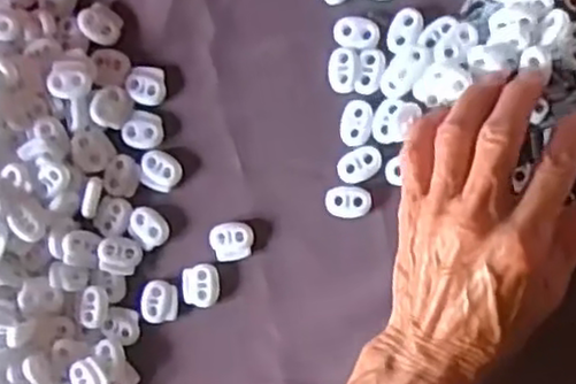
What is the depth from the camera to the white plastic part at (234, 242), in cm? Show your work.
Opposite edges: (208, 241), (255, 241)
Real span across the view: about 2.4 cm
Apparent span = 255 - 208 = 47 px
Focal length: about 770 px
Distance = focal length * real span / apparent span = 770 * 2.4 / 47 = 39.3 cm
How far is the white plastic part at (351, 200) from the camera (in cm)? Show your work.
Opposite edges: (324, 202), (372, 202)
Real span across the view: about 2.4 cm
Apparent span = 372 - 324 = 48 px
Distance = focal length * real span / apparent span = 770 * 2.4 / 48 = 38.5 cm
